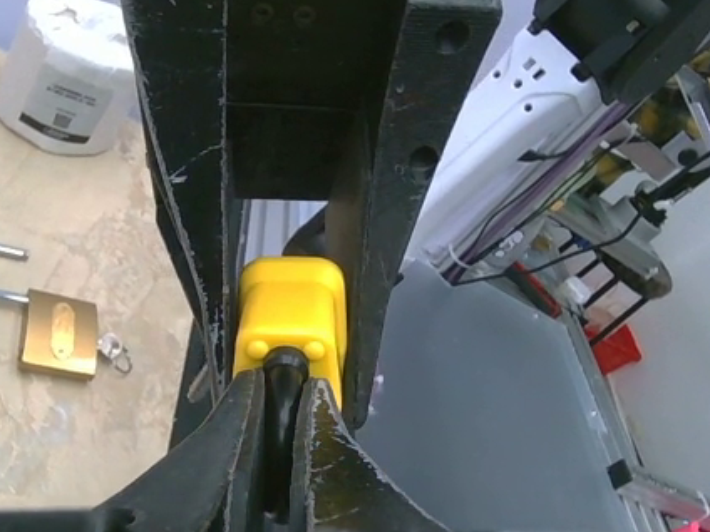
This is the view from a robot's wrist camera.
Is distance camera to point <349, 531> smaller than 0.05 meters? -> Nope
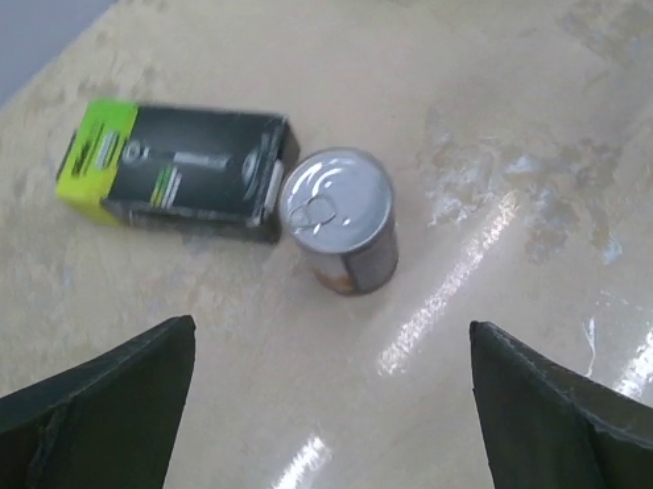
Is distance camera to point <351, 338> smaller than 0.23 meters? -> Nope
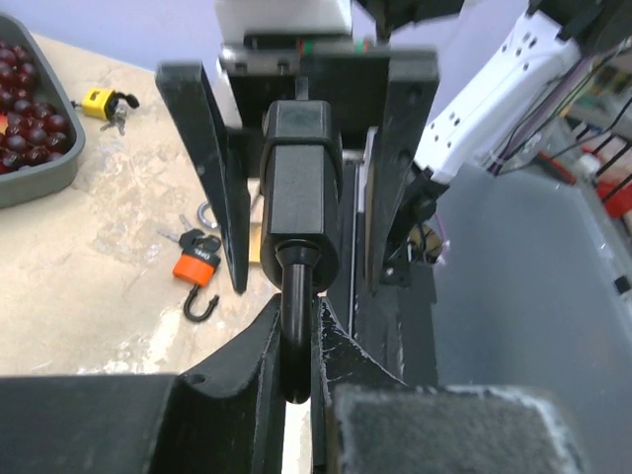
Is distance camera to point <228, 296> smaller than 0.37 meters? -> Nope
